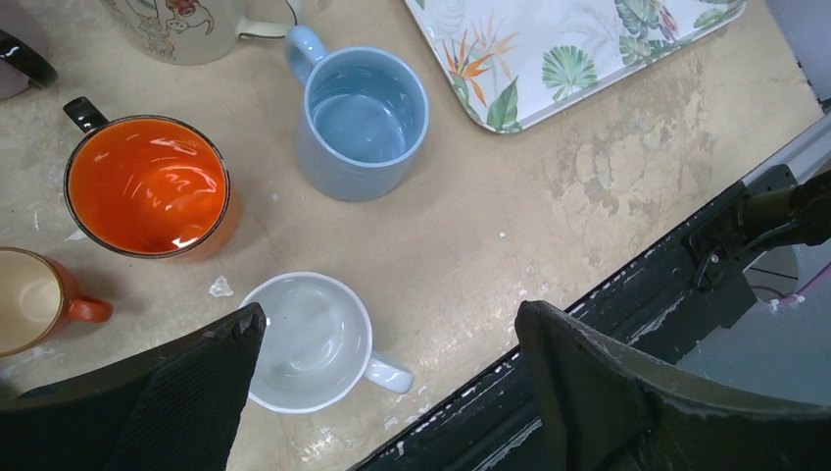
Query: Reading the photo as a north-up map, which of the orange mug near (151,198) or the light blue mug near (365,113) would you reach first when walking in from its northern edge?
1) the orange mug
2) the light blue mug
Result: 2
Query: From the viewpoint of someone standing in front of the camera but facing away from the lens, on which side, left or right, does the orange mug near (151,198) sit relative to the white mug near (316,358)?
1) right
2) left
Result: 2
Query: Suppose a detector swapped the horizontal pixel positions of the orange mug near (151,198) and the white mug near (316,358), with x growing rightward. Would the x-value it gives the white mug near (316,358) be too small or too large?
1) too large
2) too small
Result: 2
